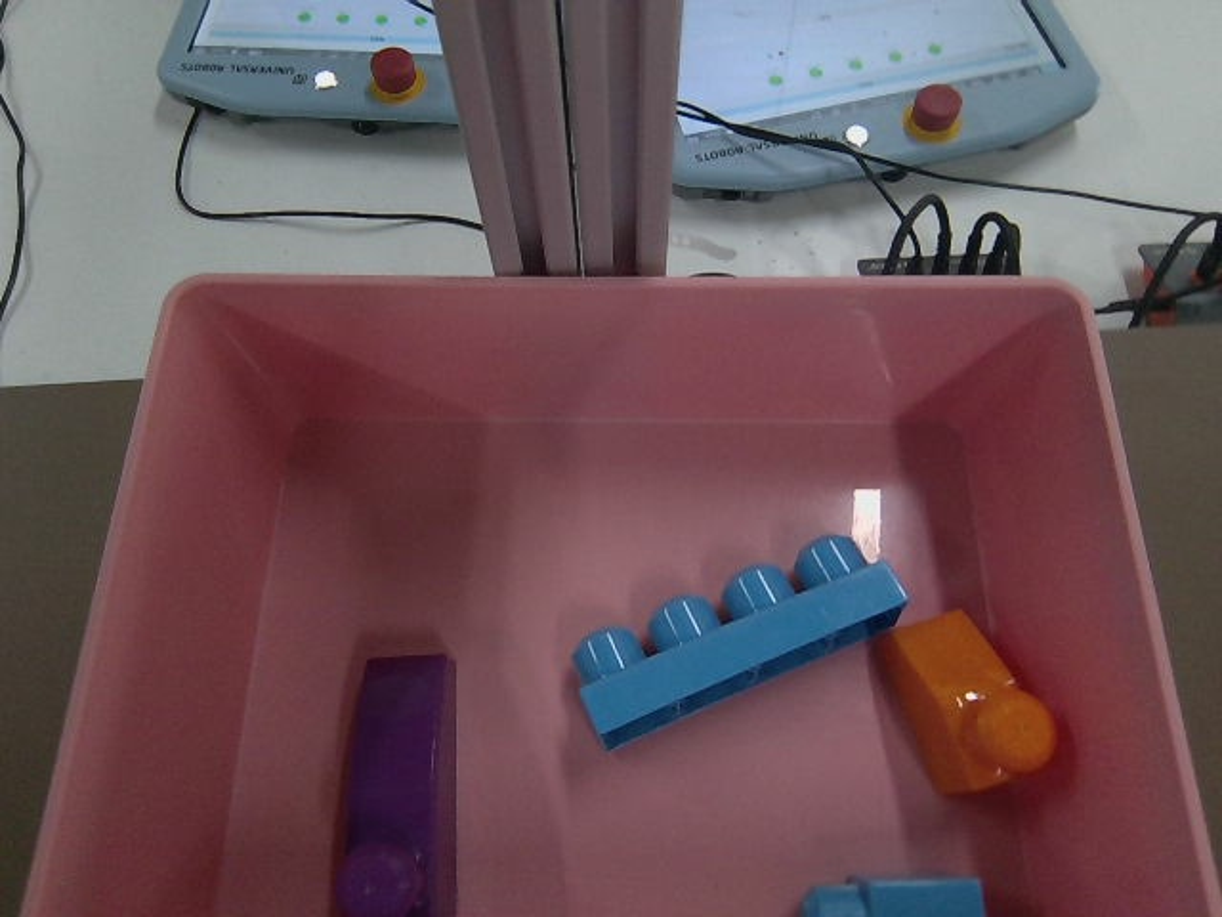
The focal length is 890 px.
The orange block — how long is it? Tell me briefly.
Best guess, 6.3 cm.
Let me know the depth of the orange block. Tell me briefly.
Roughly 29.7 cm from the viewpoint.
